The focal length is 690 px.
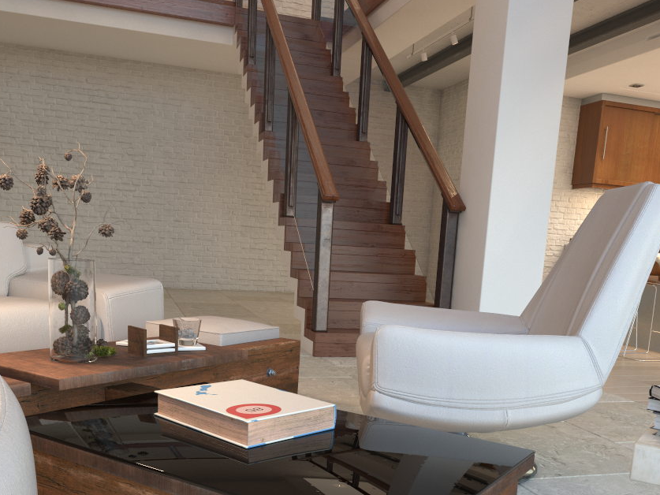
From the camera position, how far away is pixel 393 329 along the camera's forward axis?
1.90 meters

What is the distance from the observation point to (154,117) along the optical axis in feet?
31.3

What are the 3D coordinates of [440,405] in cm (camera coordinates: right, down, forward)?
(31, 44, 187)

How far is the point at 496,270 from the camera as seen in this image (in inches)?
176

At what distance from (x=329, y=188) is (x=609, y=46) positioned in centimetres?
489

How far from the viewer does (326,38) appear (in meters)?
8.17

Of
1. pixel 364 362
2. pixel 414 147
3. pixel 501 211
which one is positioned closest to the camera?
pixel 364 362

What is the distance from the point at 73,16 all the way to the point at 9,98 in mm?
1761

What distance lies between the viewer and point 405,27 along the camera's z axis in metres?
7.31

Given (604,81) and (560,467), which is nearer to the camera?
(560,467)

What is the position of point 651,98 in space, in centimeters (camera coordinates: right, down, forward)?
(416, -189, 929)

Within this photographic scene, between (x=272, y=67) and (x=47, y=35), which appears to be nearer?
(x=272, y=67)

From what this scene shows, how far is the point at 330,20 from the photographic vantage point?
316 inches

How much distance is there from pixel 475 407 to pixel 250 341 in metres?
1.04

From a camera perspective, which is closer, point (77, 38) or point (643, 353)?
point (643, 353)

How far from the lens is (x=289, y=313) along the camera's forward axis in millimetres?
7174

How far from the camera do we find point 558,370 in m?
1.97

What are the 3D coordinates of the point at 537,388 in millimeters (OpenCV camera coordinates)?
(603, 405, 1941)

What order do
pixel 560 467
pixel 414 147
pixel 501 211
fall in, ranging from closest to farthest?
1. pixel 560 467
2. pixel 501 211
3. pixel 414 147

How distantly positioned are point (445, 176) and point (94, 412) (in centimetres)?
382

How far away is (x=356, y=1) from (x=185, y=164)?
349 cm

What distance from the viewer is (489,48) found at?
463 centimetres

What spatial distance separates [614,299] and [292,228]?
3.60 m
